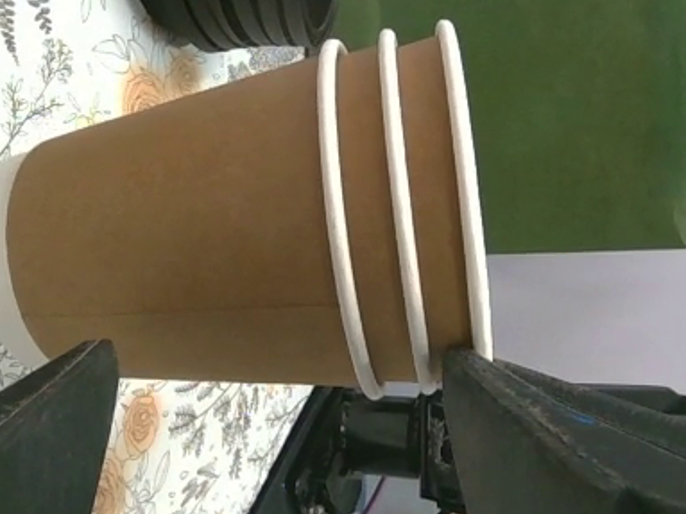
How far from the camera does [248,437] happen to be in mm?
413

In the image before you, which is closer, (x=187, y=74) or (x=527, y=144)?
(x=187, y=74)

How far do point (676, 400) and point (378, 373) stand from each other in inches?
3.88

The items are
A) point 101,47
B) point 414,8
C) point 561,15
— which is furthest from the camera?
point 414,8

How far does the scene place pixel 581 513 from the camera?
0.083 m

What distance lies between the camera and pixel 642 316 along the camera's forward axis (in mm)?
723

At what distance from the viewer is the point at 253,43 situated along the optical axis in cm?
33.5

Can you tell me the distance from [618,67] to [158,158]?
36.5cm

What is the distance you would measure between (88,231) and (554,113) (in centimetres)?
36.3

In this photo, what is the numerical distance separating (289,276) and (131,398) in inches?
7.35

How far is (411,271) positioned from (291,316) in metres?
0.030

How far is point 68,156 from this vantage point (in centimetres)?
17.4

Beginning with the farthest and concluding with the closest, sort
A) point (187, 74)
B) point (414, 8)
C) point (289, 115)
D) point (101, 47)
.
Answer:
point (414, 8) → point (187, 74) → point (101, 47) → point (289, 115)

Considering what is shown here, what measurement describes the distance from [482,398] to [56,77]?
21.8 centimetres

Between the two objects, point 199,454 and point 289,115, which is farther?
point 199,454

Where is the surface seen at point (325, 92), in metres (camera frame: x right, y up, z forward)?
(-0.004, 0.033, 0.143)

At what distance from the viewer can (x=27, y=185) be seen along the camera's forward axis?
6.89 inches

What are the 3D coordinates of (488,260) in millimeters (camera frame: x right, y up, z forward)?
(154, -4, 771)

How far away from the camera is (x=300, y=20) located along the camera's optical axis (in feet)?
1.014

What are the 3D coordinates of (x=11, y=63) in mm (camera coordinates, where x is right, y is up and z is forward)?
(-119, 70, 244)

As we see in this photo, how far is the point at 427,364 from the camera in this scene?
148 mm

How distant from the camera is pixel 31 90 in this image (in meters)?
0.253

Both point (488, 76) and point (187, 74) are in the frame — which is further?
point (488, 76)
